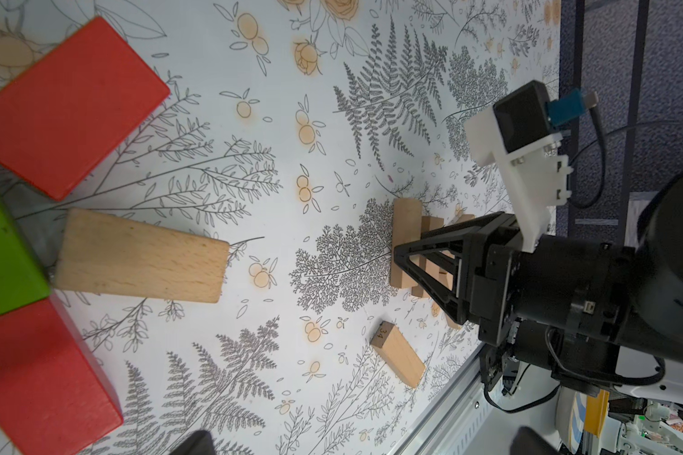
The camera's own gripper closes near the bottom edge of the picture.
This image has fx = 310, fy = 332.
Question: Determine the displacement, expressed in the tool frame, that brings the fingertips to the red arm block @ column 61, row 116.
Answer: left 0.103 m; up 0.085 m; forward 0.055 m

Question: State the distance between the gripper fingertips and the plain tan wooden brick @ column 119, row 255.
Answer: 0.113 m

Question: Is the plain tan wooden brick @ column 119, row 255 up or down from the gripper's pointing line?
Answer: up

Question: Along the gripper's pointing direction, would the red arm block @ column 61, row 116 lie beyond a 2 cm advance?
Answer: yes

